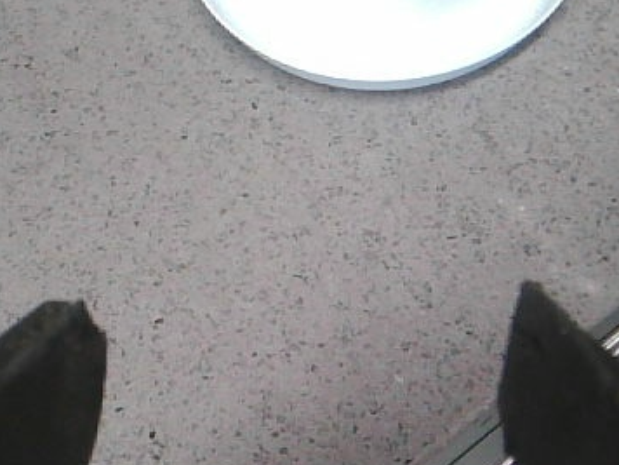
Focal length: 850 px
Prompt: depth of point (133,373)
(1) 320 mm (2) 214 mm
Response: (1) 320 mm

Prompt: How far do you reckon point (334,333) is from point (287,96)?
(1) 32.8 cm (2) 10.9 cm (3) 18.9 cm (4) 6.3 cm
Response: (2) 10.9 cm

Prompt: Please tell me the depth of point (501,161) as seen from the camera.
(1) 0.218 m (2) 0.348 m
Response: (2) 0.348 m

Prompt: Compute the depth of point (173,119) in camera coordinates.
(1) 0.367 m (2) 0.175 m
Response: (1) 0.367 m

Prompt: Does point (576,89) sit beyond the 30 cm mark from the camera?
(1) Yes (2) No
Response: (1) Yes

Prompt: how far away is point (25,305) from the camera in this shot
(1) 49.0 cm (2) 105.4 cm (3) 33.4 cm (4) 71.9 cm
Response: (3) 33.4 cm

